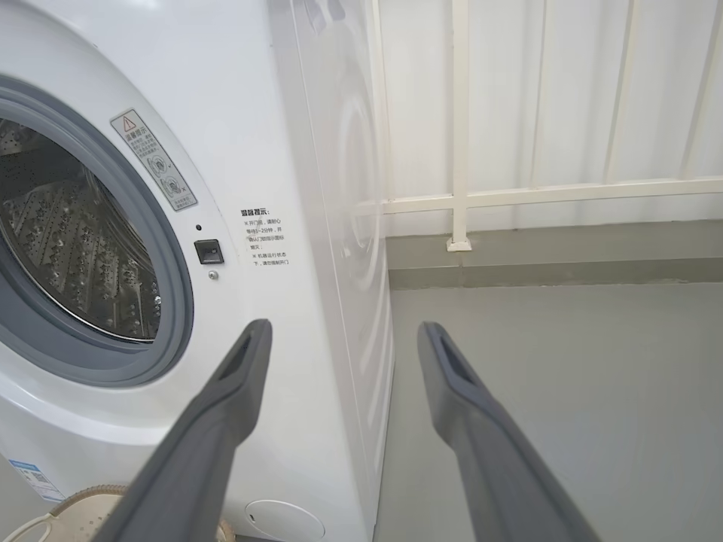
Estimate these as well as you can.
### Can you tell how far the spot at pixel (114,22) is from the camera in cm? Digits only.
21.7

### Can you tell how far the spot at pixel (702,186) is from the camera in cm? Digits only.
97.7

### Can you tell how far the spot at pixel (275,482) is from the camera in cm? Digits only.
41.4

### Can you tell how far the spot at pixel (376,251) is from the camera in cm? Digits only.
58.4

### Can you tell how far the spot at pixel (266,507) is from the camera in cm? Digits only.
44.3

